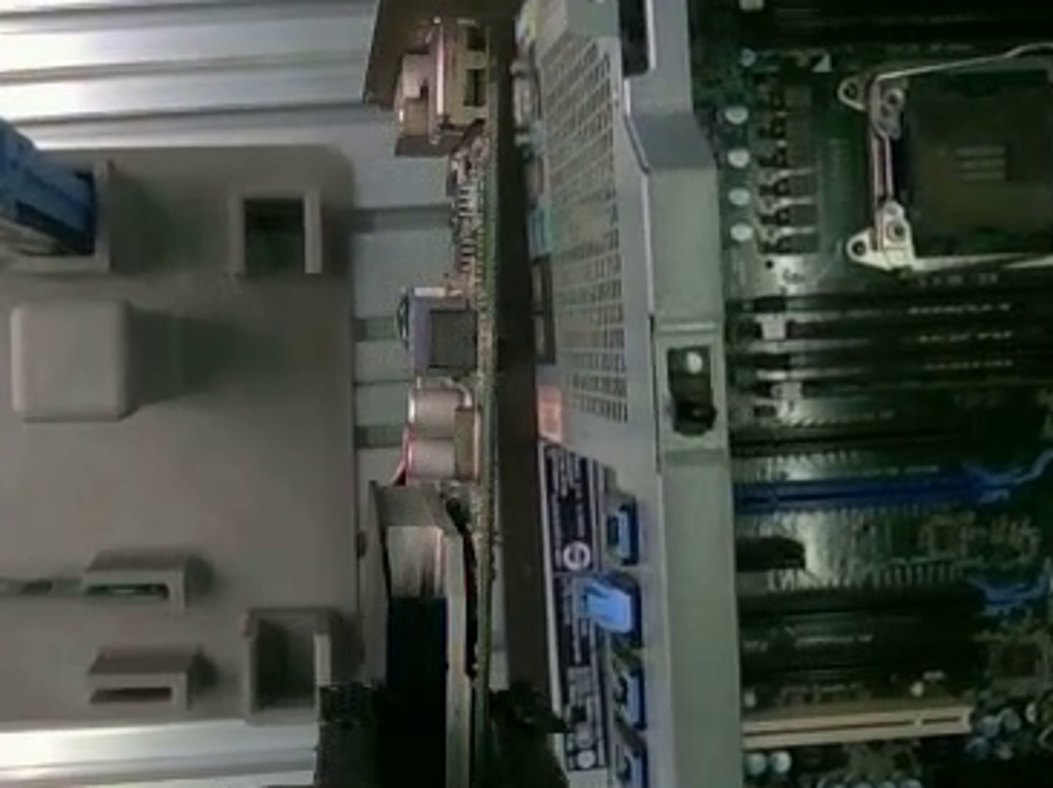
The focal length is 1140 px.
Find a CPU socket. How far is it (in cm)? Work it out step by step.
Pixel: (979, 150)
Endpoints: (969, 61), (977, 263)
Apparent span = √((977 - 969)² + (263 - 61)²) = 202 px
Real span ≈ 7.2 cm
Depth = focal length × real span / apparent span = 1140 × 7.2 / 202 = 40.6 cm
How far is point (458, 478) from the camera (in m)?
0.15
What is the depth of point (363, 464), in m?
0.42
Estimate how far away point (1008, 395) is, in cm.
40.7
